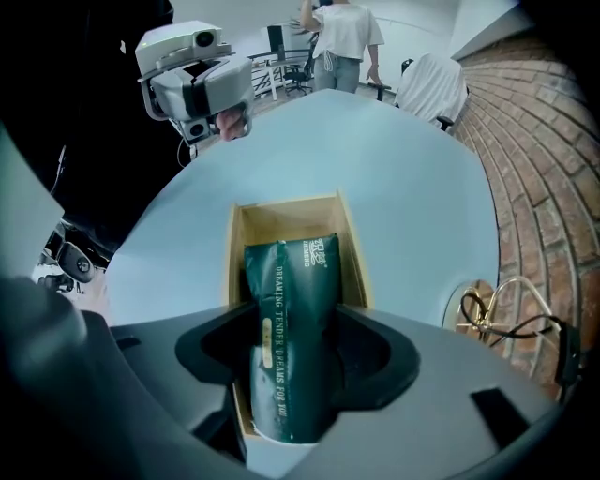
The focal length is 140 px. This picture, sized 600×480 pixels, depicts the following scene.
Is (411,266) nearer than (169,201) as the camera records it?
Yes

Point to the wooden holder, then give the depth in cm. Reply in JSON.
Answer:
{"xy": [281, 218], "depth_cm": 16.7}

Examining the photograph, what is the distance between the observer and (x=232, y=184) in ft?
0.89

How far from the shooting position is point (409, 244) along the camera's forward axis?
0.19 m

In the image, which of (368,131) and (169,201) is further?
(368,131)

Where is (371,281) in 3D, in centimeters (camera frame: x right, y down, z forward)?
(10.0, 6.0, 17.3)

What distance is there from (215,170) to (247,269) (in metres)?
0.32

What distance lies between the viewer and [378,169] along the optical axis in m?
0.26

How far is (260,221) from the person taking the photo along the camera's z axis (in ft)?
0.55

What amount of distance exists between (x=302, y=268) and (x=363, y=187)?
0.712 feet

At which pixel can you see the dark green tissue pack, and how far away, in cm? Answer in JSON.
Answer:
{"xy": [291, 301], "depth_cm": 8.8}

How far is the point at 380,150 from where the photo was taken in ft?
0.92

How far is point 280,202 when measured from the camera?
0.489ft

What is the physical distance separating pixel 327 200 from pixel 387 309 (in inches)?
6.34

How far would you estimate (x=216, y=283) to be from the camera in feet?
0.62

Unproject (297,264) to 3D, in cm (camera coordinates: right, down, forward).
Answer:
(0.0, 1.9, 9.6)

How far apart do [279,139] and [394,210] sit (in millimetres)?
317

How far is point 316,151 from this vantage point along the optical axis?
289 millimetres

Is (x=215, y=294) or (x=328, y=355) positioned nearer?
(x=328, y=355)
